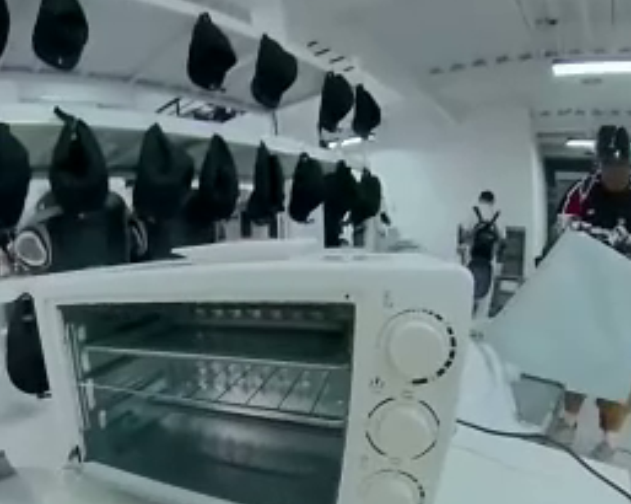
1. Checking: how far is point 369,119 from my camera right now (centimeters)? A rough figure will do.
205 centimeters from the camera.
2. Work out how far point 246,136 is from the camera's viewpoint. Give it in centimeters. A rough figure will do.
137 centimeters.
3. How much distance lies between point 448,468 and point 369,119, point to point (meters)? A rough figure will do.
Straight line: 1.82 meters.
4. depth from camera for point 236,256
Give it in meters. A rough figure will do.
It's roughly 0.36 meters from the lens.
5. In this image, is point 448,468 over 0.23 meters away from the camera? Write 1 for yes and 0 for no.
1
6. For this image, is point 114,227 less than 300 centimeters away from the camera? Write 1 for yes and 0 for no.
1
